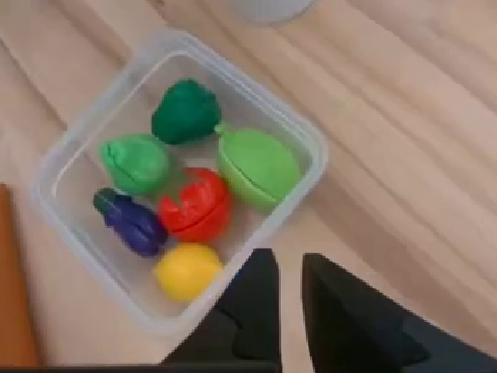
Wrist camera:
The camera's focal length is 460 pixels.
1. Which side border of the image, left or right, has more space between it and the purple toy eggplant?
Right
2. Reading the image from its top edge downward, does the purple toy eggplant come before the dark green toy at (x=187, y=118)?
No
